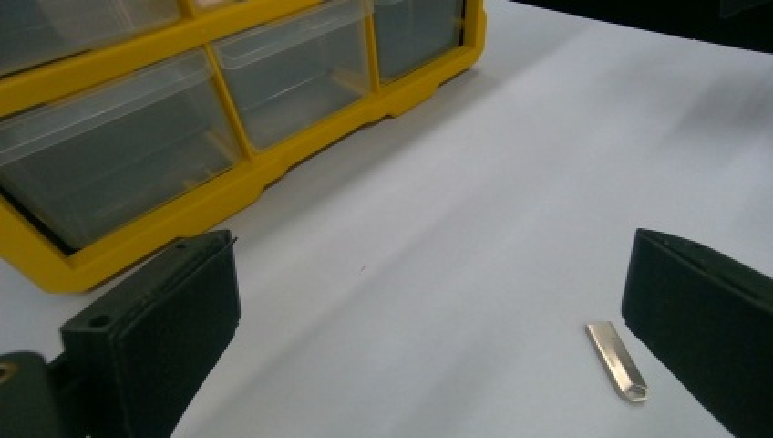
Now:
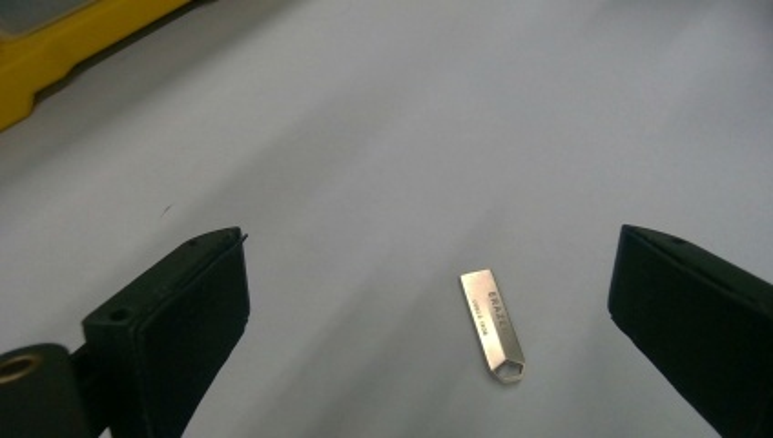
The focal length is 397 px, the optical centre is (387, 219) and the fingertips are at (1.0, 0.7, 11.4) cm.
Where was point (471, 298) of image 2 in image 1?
[598, 340]
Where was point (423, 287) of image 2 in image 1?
[560, 332]
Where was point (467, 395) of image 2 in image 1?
[605, 409]
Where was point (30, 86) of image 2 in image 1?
[264, 181]
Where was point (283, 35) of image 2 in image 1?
[430, 149]
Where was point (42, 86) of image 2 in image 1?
[270, 181]
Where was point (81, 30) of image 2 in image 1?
[299, 145]
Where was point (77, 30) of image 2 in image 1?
[298, 145]
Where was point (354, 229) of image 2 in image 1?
[501, 289]
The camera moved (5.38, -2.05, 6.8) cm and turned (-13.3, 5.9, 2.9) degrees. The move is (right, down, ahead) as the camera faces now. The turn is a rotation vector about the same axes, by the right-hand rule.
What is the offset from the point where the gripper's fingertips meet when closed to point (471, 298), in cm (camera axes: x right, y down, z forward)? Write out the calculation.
Same point in image 1: (598, 340)
Lens distortion: small
Without the rotation = (598, 340) rotated by (13.3, -5.9, -2.9) degrees = (544, 232)
Parallax in x = 544 - 471 = 73 px
Pixels from centre = 544 - 387 = 157 px
Depth = (focal length * move right - pixels from centre * move ahead) / parallax = (397 * 5.38 - 157 * 6.8) / 73 = (2135.86 - 1067.6) / 73 = 1068.26 / 73 = 14.6 cm
Right of the camera = (x - centre x) * depth / focal length = (471 - 387) * 14.6 / 397 = 3.1 cm
Down from the camera = (y - centre y) * depth / focal length = (298 - 219) * 14.6 / 397 = 2.9 cm
Offset = (right, down, depth) - fingertips = (3.1, 2.9, 14.6) - (1.0, 0.7, 11.4) = (2.1, 2.2, 3.2) cm
Would closing now pinch that exact spot? no
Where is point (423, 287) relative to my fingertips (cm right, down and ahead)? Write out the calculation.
Same point in image 1: (560, 332)
Lens distortion: small
Without the rotation = (560, 332) rotated by (13.3, -5.9, -2.9) degrees = (511, 227)
Parallax in x = 511 - 423 = 88 px
Pixels from centre = 511 - 387 = 124 px
Depth = (focal length * move right - pixels from centre * move ahead) / parallax = (397 * 5.38 - 124 * 6.8) / 88 = (2135.86 - 843.2) / 88 = 1292.66 / 88 = 14.7 cm
Right of the camera = (x - centre x) * depth / focal length = (423 - 387) * 14.7 / 397 = 1.3 cm
Down from the camera = (y - centre y) * depth / focal length = (287 - 219) * 14.7 / 397 = 2.5 cm
Offset = (right, down, depth) - fingertips = (1.3, 2.5, 14.7) - (1.0, 0.7, 11.4) = (0.3, 1.8, 3.3) cm
Would closing now pinch that exact spot? no
